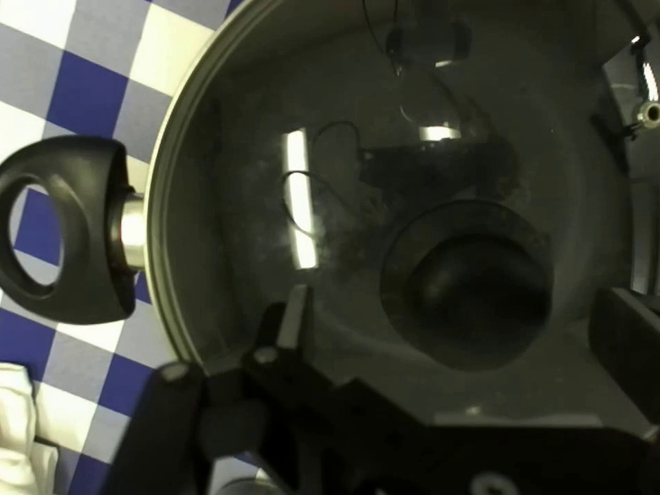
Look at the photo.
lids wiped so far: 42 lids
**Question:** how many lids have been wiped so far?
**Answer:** 42 lids have been wiped so far.

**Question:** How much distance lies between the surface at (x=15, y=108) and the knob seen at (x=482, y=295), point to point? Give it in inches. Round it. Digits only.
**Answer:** 12

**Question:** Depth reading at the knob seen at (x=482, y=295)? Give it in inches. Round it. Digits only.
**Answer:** 6

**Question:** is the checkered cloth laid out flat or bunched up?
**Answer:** the part of the checkered cloth you can see is laid out flat.

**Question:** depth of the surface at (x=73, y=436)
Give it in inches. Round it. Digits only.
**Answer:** 14

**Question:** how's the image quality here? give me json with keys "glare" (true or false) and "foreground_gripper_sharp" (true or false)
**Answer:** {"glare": true, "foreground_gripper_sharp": false}

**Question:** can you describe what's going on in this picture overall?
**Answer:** a round glass lid or pot with a black loop handle sits on a blue, white and grey checkered cloth, seen from above. dark gripper parts stick into the frame along the bottom, and there's some white fabric at the lower left. the glass looks dark and shows reflections of lights and equipment.

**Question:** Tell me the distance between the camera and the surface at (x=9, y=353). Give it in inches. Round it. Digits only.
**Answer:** 14

